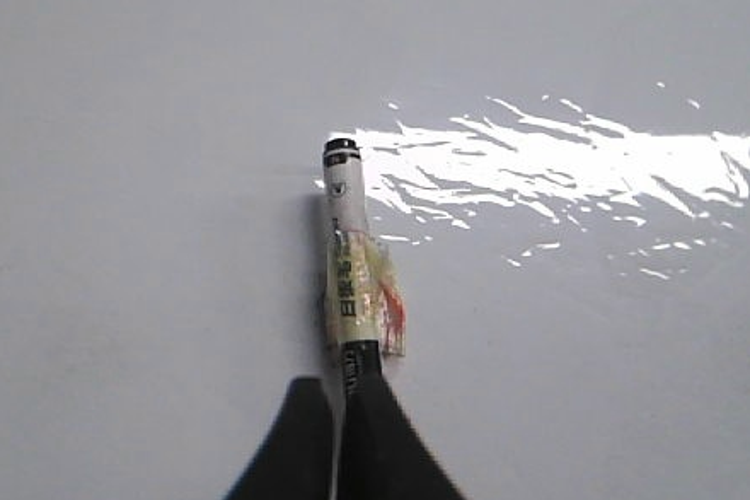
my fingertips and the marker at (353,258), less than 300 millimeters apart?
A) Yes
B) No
A
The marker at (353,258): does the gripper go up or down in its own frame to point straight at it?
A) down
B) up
A
